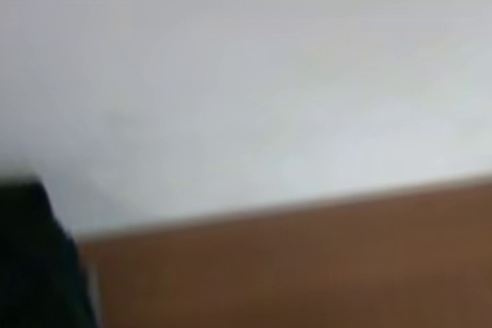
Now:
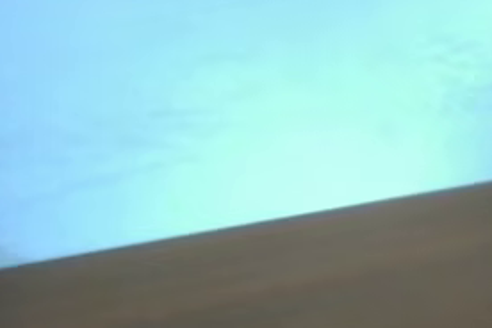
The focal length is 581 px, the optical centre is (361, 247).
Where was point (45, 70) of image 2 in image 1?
[194, 93]
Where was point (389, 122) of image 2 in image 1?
[480, 122]
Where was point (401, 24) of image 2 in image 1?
out of view
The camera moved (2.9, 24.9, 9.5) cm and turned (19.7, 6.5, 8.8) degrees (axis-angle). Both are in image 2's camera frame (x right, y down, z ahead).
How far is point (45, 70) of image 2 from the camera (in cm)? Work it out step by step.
Same point in image 1: (194, 93)
Lens distortion: small
With the camera's turn undone = (194, 93) rotated by (-19.7, -6.5, -8.8) degrees = (118, 327)
Disparity in y = 327 − 70 = 257 px
Pixels from centre = 327 − 247 = 80 px
Depth = (focal length × move down − pixels from centre × move ahead) / disparity = (581 × 24.9 − 80 × 9.5) / 257 = (14466.9 − 760) / 257 = 13706.9 / 257 = 53.3 cm
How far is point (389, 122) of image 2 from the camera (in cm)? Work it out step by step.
Same point in image 1: (480, 122)
Lens distortion: small
With the camera's turn undone = (480, 122) rotated by (-19.7, -6.5, -8.8) degrees = (406, 313)
Disparity in y = 313 − 122 = 191 px
Pixels from centre = 313 − 247 = 66 px
Depth = (focal length × move down − pixels from centre × move ahead) / disparity = (581 × 24.9 − 66 × 9.5) / 191 = (14466.9 − 627) / 191 = 13839.9 / 191 = 72.5 cm
